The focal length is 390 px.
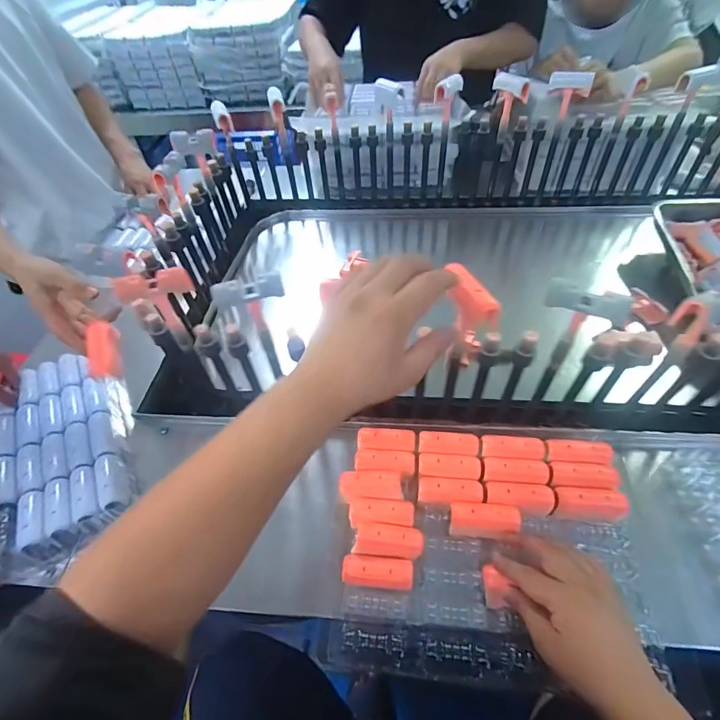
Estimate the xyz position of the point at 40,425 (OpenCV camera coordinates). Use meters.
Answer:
(-0.465, 0.095, 0.576)

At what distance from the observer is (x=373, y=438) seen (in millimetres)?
521

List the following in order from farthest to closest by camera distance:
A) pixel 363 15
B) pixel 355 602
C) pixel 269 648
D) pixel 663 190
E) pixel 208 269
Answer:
pixel 363 15 → pixel 663 190 → pixel 208 269 → pixel 269 648 → pixel 355 602

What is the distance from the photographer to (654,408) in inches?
20.10

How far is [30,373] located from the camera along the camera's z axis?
0.643 metres

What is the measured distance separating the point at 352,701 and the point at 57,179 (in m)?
1.290

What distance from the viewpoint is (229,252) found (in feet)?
2.810

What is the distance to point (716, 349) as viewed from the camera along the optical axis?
410 millimetres

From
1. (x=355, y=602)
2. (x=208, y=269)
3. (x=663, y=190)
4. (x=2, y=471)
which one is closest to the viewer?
(x=355, y=602)

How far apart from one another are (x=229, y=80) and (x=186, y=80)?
17.8 cm

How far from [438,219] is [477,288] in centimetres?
69.7

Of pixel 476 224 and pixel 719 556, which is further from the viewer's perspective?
pixel 476 224

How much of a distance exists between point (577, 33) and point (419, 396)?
3.896 feet

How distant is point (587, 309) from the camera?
372 millimetres

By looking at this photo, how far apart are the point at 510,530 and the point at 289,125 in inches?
36.56

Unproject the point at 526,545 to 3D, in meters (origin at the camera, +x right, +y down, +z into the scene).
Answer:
(0.174, 0.194, 0.410)

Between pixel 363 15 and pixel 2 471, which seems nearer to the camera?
pixel 2 471

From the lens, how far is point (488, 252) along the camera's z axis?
3.369 ft

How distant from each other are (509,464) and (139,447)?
1.723ft

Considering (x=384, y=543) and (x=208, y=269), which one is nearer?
(x=384, y=543)

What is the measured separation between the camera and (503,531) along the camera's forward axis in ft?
1.411

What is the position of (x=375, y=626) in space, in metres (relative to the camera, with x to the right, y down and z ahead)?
(0.017, 0.282, 0.415)

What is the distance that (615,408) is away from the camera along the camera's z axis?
509 millimetres
